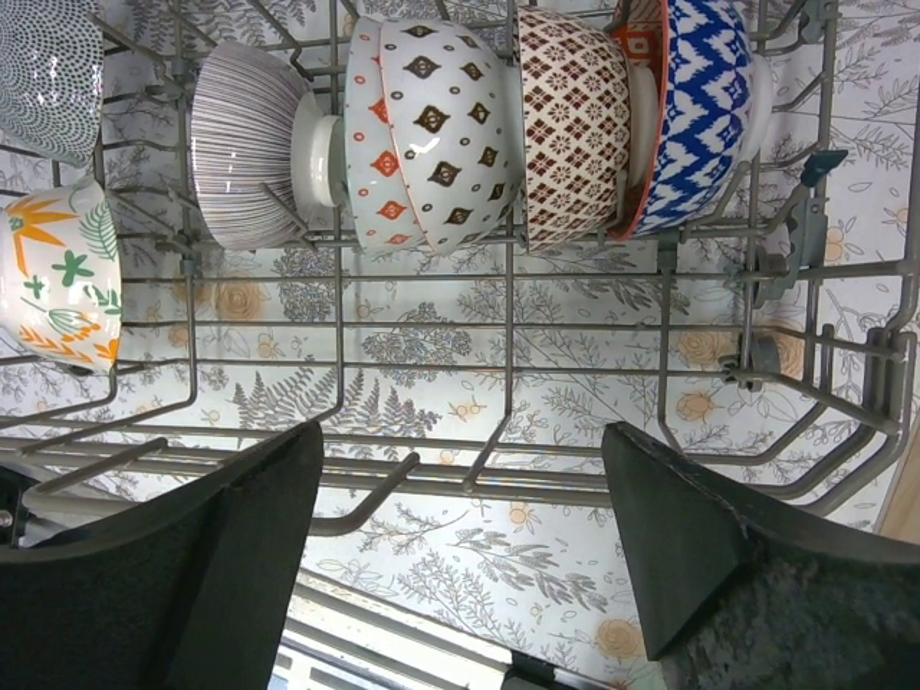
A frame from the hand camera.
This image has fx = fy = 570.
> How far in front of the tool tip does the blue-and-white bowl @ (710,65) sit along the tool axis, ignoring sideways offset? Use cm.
13.1 cm
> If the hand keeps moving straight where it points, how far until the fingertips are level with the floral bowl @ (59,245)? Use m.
0.156 m
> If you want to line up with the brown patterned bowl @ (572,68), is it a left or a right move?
right
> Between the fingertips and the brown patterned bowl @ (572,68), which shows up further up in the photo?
the brown patterned bowl @ (572,68)
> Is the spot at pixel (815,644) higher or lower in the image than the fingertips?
lower
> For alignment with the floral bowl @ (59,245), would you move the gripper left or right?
left
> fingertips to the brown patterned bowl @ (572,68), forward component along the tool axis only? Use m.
0.151 m
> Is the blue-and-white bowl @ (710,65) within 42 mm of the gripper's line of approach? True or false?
false
